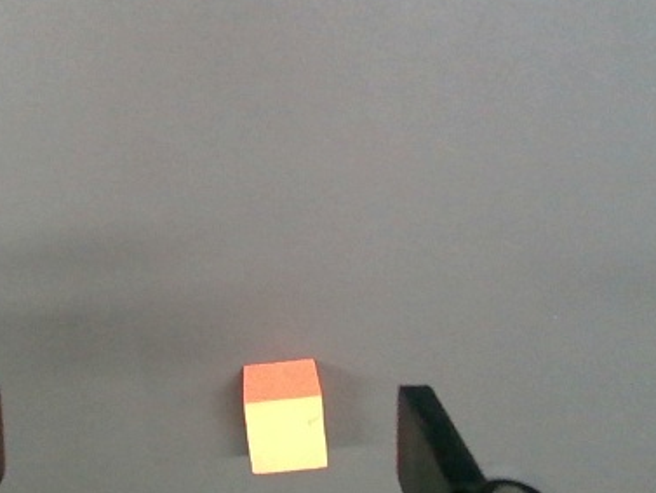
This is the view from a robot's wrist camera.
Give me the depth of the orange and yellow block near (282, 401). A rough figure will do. around 52 cm
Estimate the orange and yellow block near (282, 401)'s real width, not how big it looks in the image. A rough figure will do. around 6 cm
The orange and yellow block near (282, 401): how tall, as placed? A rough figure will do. around 5 cm
